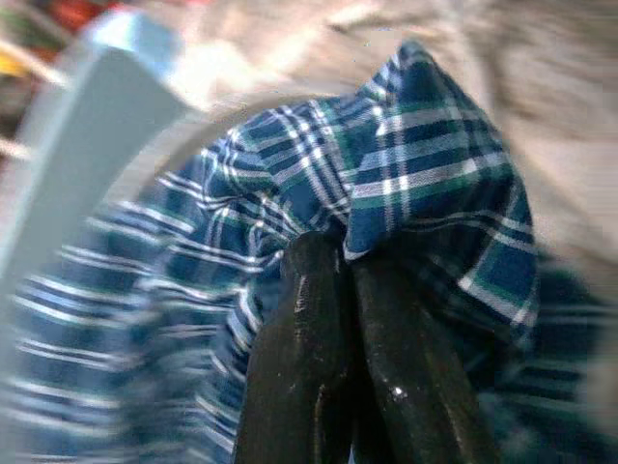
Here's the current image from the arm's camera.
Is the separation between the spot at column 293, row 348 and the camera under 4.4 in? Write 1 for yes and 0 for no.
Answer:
1
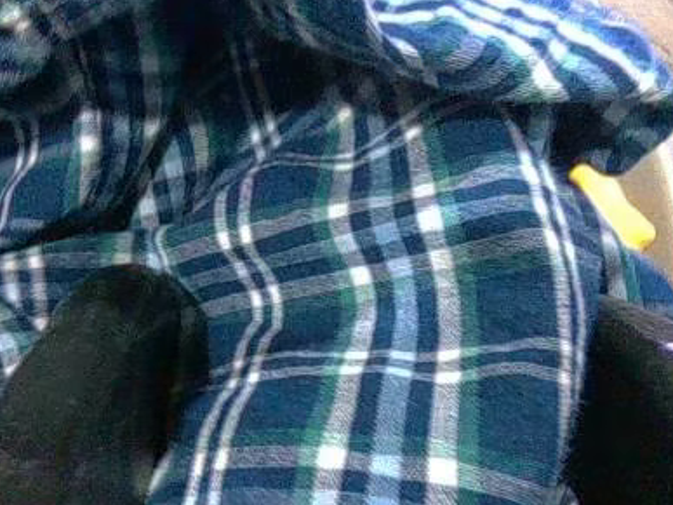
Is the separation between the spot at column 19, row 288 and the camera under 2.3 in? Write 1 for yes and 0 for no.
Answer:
0
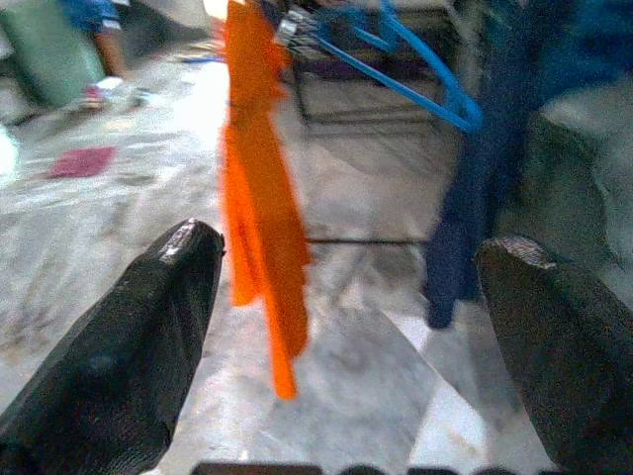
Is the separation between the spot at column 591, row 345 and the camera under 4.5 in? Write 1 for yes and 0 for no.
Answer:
1
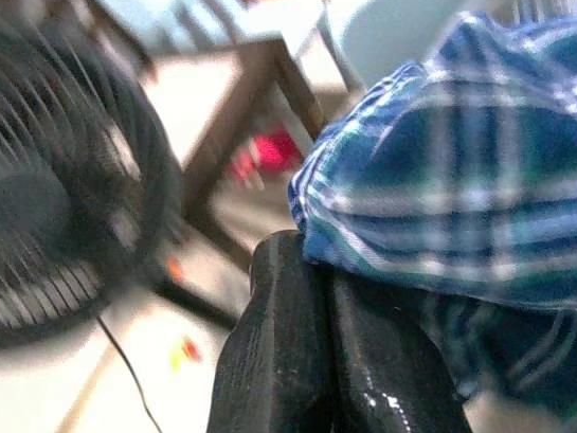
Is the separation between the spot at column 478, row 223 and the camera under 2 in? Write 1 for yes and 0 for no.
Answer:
0
